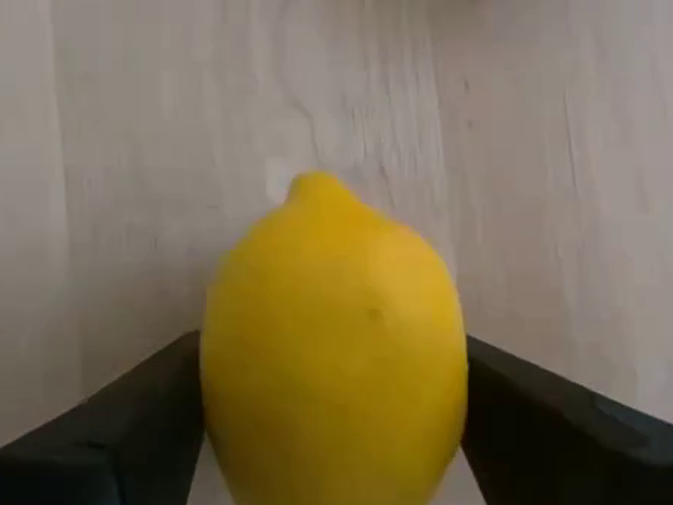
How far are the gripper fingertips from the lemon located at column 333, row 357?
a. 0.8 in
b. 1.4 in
b
